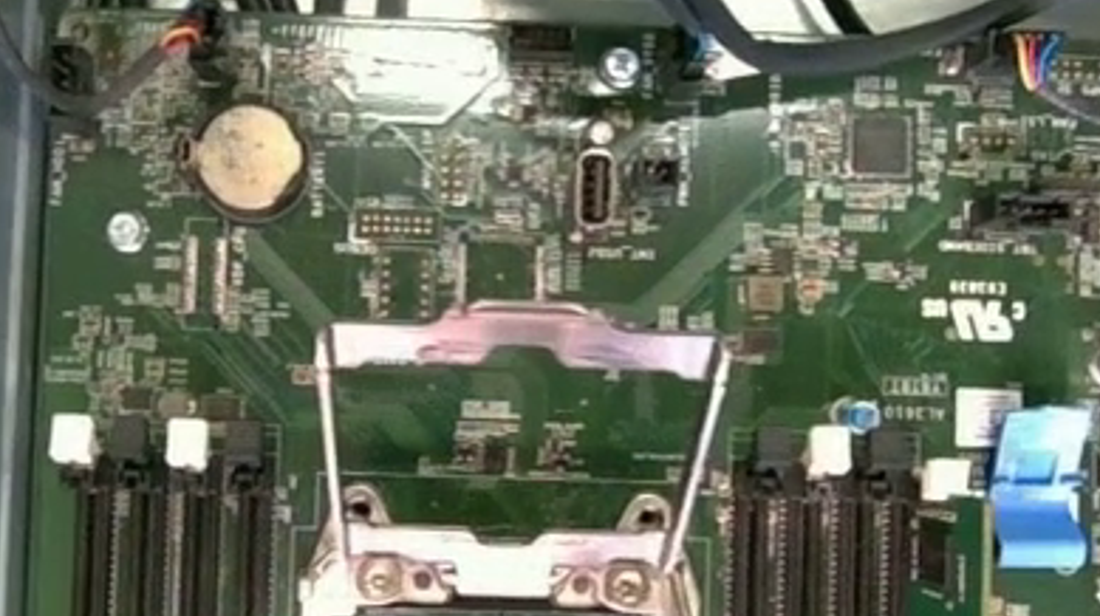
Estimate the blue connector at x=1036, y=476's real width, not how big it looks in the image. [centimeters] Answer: I'd say 1.7 cm.
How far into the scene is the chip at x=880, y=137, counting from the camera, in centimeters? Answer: About 22.0 cm.
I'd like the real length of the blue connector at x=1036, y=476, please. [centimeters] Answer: It's 3.1 cm long.
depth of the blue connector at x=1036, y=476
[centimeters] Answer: 21.4 cm, roughly.
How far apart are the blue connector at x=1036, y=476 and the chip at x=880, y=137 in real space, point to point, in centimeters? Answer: About 7.2 cm, straight-line.
